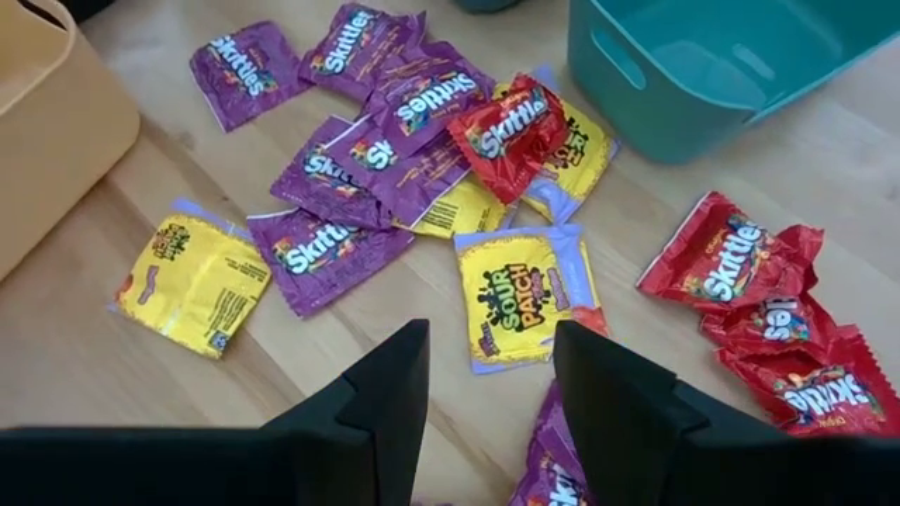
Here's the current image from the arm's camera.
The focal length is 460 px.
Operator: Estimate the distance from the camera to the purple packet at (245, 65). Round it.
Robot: It's 0.33 meters away.
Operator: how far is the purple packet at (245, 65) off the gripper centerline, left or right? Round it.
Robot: Roughly 0.16 meters left for the purple packet at (245, 65).
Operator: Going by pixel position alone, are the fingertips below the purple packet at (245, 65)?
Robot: Yes.
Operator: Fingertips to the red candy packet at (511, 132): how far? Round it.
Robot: The red candy packet at (511, 132) is 0.18 meters away.
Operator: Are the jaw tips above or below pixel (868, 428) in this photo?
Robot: The jaw tips appear above pixel (868, 428) in the photo.
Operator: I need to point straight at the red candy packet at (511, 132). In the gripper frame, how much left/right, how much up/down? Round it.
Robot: The sideways and vertical offset from the gripper's axis to the red candy packet at (511, 132) is 0.02 meters right and 0.03 meters up.
